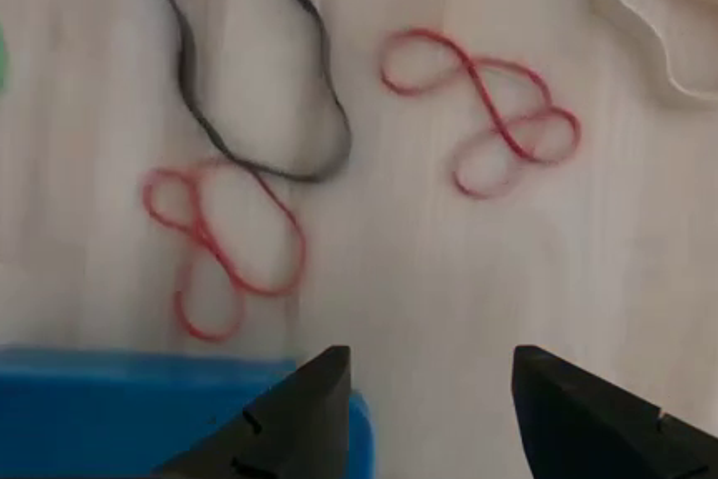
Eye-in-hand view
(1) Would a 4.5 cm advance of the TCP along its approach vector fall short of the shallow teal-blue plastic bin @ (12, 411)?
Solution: Yes
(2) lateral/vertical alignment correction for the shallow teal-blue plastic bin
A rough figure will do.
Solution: Left: 17 cm / down: 8 cm
